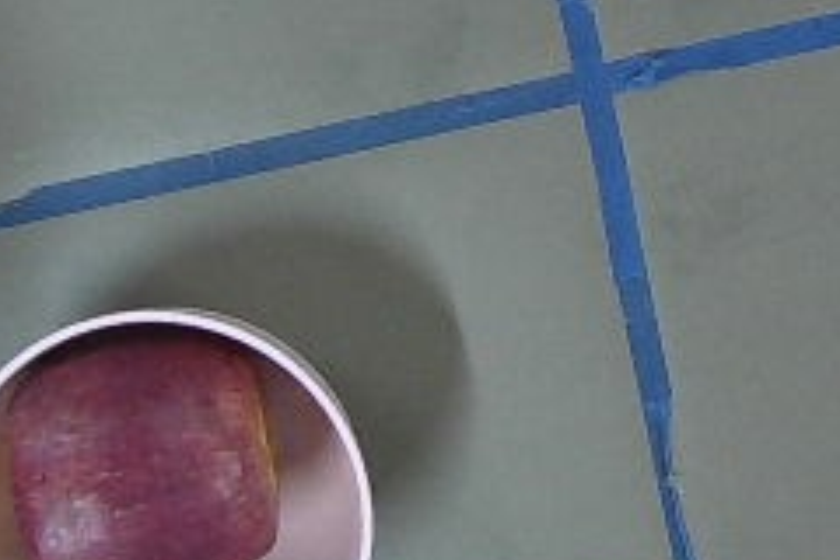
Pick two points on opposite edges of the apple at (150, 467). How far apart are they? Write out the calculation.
Real span ≈ 6.8 cm
Edges: (15, 490), (267, 448)
Span in the image = √((267 - 15)² + (490 - 448)²) = 255 px
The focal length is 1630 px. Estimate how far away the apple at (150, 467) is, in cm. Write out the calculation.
Depth = focal length × real span / span in the image = 1630 × 6.8 / 255 = 43.5 cm
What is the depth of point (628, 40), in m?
0.490
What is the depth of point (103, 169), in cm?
49.2
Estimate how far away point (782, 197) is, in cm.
49.5
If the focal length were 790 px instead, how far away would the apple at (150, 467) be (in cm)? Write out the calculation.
Depth = focal length × real span / span in the image = 790 × 6.8 / 255 = 21.1 cm
